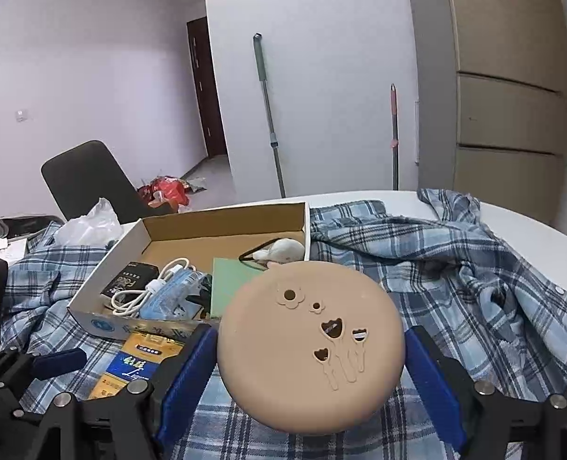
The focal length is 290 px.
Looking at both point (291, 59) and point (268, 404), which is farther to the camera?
point (291, 59)

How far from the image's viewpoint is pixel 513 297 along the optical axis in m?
0.17

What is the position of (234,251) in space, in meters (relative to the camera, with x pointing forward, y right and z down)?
(0.342, -0.059, 0.025)

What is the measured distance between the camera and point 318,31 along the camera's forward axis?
107.9 cm

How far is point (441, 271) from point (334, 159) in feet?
3.86

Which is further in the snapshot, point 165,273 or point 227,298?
point 165,273

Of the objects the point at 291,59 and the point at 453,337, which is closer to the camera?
the point at 453,337

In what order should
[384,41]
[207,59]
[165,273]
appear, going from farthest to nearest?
[207,59] > [384,41] > [165,273]

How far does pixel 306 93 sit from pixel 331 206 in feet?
3.28

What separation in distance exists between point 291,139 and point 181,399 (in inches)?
53.53

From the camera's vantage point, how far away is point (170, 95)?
10.111ft

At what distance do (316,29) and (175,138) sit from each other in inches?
102.63

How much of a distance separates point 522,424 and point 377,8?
1.46 m

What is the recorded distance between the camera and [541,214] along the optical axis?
2.737 ft

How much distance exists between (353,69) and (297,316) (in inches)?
52.09

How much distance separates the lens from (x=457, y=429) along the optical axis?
0.175 ft

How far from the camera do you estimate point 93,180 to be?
85.5 cm

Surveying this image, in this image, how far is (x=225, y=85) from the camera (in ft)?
4.10

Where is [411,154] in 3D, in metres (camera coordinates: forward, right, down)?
(1.293, 0.623, -0.382)

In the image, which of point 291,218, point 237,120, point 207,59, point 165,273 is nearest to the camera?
point 165,273

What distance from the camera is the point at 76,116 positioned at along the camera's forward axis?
1669 millimetres

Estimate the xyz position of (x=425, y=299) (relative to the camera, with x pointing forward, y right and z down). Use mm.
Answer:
(235, 129, 62)

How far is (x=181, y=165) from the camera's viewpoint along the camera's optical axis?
3.39m
